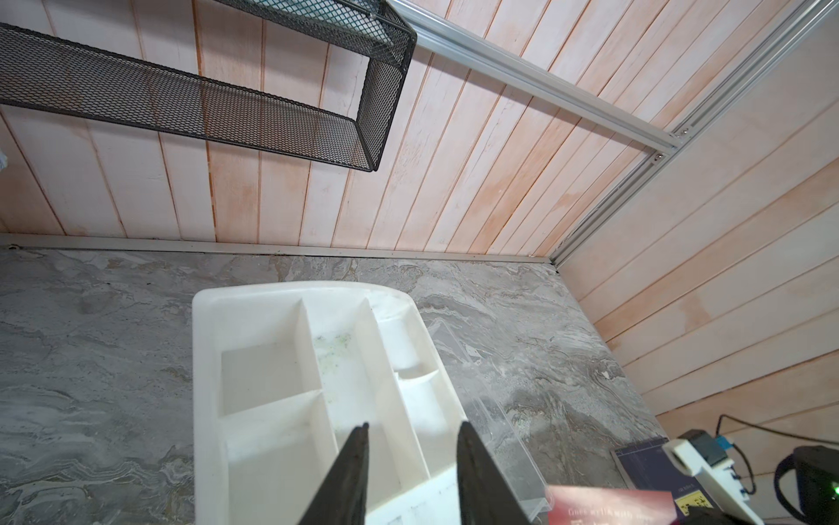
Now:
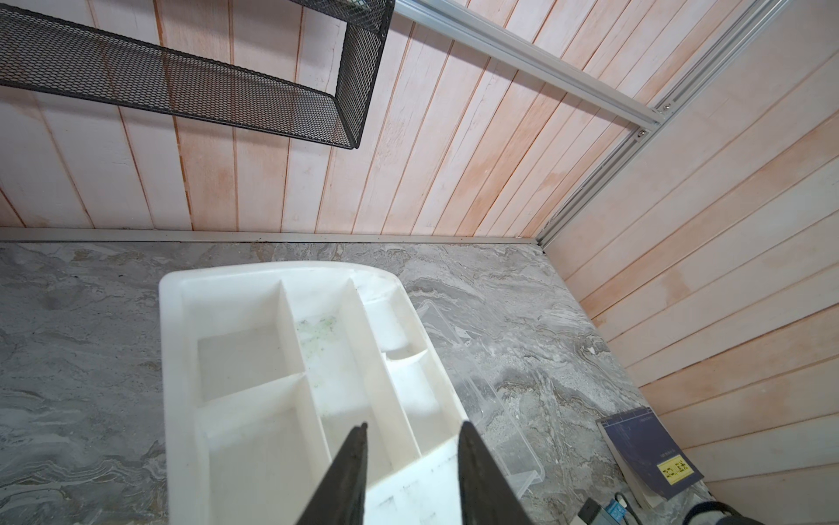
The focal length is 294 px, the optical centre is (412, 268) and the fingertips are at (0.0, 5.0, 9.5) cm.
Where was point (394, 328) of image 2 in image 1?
[406, 347]
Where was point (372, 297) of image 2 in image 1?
[385, 316]
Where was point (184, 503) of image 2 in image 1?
[208, 511]
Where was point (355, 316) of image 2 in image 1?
[369, 335]
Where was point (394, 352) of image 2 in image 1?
[406, 371]
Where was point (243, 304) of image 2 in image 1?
[265, 320]
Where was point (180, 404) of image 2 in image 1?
[207, 415]
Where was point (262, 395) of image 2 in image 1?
[280, 410]
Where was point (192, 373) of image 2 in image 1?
[218, 386]
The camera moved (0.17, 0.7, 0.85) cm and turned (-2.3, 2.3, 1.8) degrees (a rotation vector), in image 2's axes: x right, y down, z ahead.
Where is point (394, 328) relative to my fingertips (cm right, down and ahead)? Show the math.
In image 1: (406, 347)
Lens distortion: small
Without the rotation = (406, 347) rotated by (2.3, -2.3, -1.8) degrees = (397, 335)
Disparity in y = 335 - 328 = 7 px, too small to triangulate
Estimated depth ~ 25.3 cm
Right of the camera ~ -1.5 cm
Down from the camera ~ 4.9 cm
From the fingertips = (right, down, depth) - fingertips = (-1.5, 4.9, 25.3) - (0.0, 5.0, 9.5) = (-1.5, -0.1, 15.8) cm
If I closed now, would that point be between the fingertips? no
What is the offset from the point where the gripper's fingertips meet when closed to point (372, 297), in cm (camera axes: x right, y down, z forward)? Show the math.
In image 1: (385, 316)
Lens distortion: small
Without the rotation = (385, 316) rotated by (2.3, -2.3, -1.8) degrees = (375, 305)
Disparity in y = 305 - 297 = 8 px, too small to triangulate
Estimated depth ~ 25.3 cm
Right of the camera = (x - centre x) * depth / focal length = (372 - 412) * 25.3 / 294 = -3.4 cm
Down from the camera = (y - centre y) * depth / focal length = (297 - 268) * 25.3 / 294 = 2.5 cm
From the fingertips = (right, down, depth) - fingertips = (-3.4, 2.5, 25.3) - (0.0, 5.0, 9.5) = (-3.4, -2.5, 15.8) cm
If I closed now, would that point be between the fingertips? no
